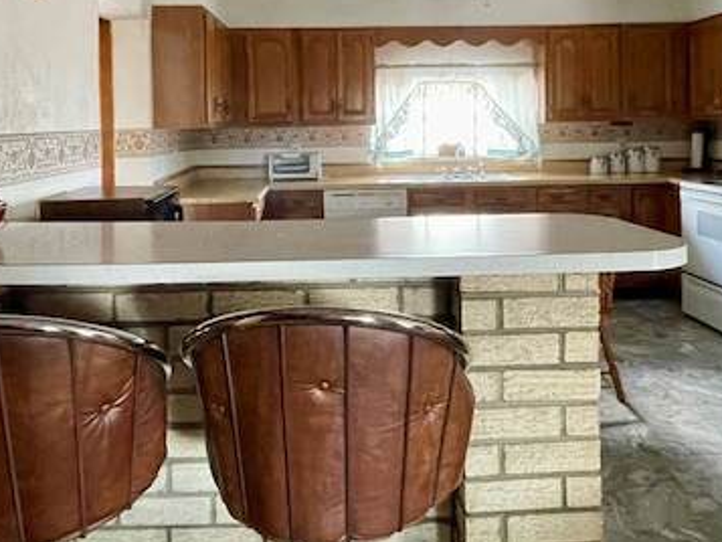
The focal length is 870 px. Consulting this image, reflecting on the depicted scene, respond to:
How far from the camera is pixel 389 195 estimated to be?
583 cm

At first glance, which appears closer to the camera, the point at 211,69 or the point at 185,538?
the point at 185,538

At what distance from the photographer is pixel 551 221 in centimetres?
207

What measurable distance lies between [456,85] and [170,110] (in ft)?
8.62

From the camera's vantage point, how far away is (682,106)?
20.2ft

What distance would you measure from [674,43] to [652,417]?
11.4ft

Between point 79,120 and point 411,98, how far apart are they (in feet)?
11.6

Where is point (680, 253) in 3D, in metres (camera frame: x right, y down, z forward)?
(0.58, -0.03, 1.55)

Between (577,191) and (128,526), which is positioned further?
(577,191)

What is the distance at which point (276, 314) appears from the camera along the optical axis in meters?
1.33

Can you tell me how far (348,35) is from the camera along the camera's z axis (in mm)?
6067

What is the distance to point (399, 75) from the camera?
6.51 meters

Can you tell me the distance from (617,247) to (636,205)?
4549mm

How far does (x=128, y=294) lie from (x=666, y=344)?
12.5 ft

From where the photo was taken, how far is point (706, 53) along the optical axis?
5.82m

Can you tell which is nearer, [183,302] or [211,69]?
[183,302]

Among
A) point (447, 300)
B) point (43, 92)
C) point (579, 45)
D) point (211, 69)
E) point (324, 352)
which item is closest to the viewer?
point (324, 352)

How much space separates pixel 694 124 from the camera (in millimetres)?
6438

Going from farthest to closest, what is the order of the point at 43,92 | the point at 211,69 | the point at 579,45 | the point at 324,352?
the point at 579,45 → the point at 211,69 → the point at 43,92 → the point at 324,352

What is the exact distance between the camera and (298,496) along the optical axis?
54.8 inches

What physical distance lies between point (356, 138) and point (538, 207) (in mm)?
1459

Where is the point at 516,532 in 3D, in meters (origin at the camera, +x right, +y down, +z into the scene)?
(0.32, 0.54, 1.81)

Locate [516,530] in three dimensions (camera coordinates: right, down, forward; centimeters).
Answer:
(32, 54, 181)
